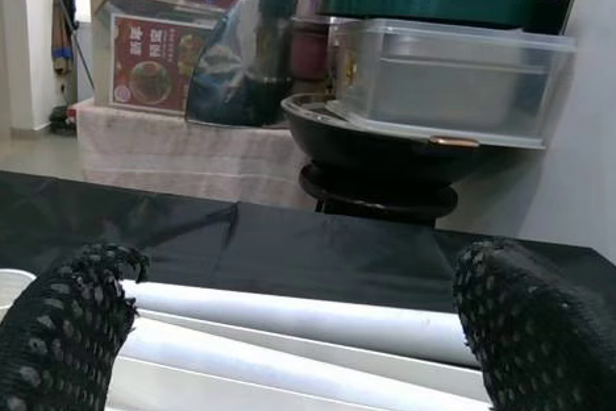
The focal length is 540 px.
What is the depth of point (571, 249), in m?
0.632
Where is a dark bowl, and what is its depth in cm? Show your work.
Pixel: (333, 142)
Endpoints: (289, 120), (466, 175)
Size in pixels = √((466 − 289)² + (175 − 120)²) = 185 px
Physical size ≈ 28.5 cm
Depth = focal length × physical size / size in pixels = 540 × 28.5 / 185 = 83.2 cm
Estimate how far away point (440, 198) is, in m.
0.847
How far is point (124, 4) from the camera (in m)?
1.061
